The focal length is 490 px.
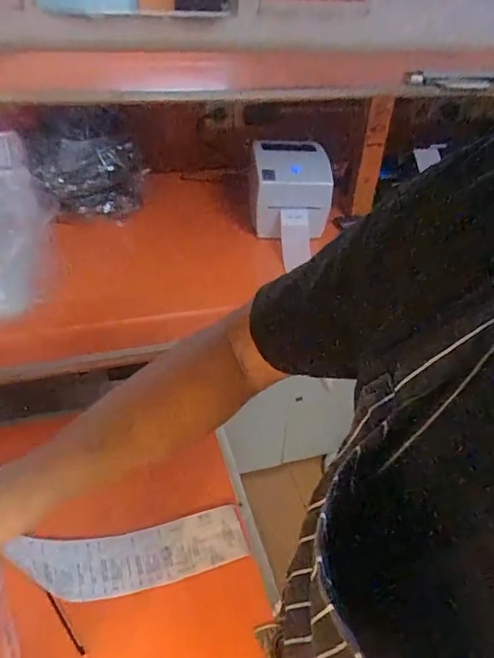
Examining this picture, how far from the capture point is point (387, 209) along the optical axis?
4.139ft

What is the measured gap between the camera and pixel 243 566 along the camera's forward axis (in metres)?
0.640

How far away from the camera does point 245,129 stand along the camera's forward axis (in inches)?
55.65

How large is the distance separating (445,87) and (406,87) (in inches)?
4.53

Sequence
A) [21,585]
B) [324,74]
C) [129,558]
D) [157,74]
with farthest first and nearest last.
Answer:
[324,74]
[157,74]
[129,558]
[21,585]

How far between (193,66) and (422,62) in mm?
775

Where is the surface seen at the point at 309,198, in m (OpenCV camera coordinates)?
(0.143, -0.300, 1.117)

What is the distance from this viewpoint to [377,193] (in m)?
1.244

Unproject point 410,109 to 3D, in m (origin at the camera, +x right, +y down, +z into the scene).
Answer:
(0.387, -0.518, 1.147)

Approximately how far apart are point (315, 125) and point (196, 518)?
1.300 meters

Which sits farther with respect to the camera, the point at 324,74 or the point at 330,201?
the point at 324,74

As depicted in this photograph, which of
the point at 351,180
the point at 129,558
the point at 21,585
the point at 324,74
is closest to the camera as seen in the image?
the point at 21,585

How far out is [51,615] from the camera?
0.559 m

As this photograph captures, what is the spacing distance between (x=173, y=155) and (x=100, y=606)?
3.569 ft

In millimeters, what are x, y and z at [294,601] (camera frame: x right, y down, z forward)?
(34, 191, 341)

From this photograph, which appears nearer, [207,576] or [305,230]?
[207,576]

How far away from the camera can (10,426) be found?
32.68 inches

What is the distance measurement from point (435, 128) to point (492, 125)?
0.155 meters

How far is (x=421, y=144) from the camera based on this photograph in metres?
1.218

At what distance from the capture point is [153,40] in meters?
1.198

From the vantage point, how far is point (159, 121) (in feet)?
3.855

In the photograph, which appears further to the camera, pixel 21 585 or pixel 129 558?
pixel 129 558

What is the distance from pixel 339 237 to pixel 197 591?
0.896 meters
